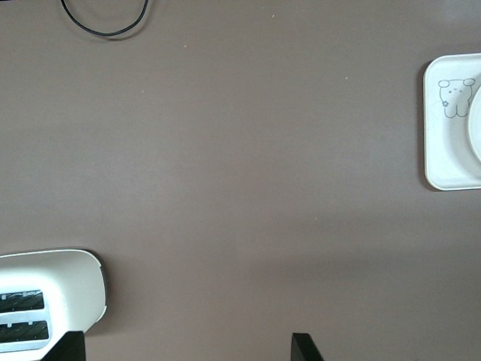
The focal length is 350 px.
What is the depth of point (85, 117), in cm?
60.0
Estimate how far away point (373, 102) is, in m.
0.590
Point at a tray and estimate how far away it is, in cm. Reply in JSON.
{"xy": [442, 153], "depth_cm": 59.0}
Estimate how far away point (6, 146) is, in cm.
60.6
